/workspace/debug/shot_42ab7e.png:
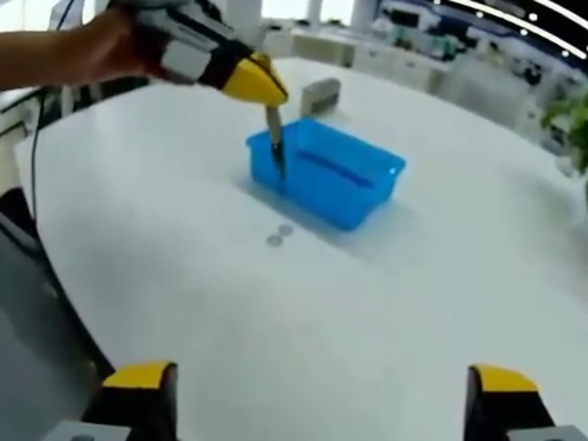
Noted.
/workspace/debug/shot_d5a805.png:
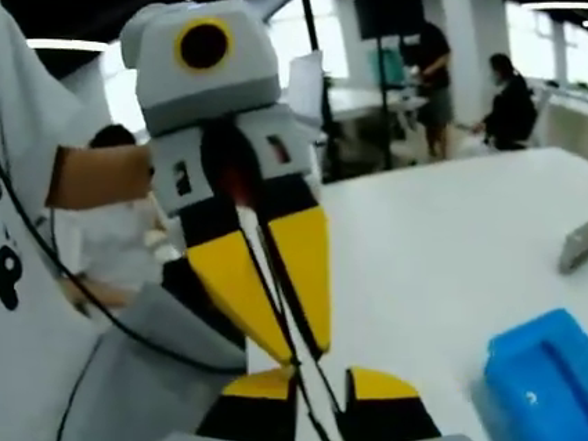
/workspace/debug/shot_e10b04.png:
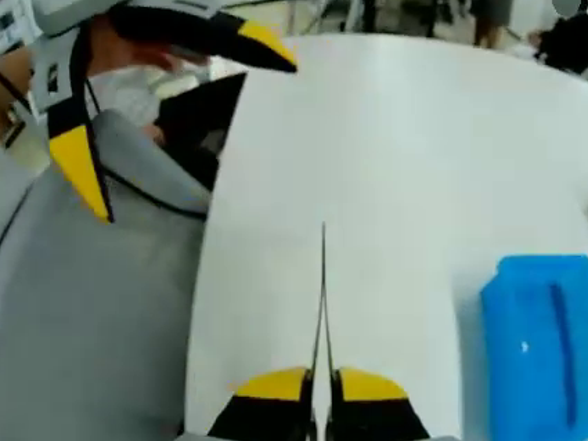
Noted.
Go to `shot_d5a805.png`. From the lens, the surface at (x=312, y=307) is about 8.7 cm away.
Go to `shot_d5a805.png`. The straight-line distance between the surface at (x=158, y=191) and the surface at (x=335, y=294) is 34.7 cm.
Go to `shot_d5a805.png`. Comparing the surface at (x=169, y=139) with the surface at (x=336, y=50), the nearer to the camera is the surface at (x=169, y=139).
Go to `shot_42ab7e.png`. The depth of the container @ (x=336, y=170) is 40.1 cm.
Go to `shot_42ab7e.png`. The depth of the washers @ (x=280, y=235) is 29.7 cm.
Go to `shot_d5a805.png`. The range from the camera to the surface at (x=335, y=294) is 41.9 cm.
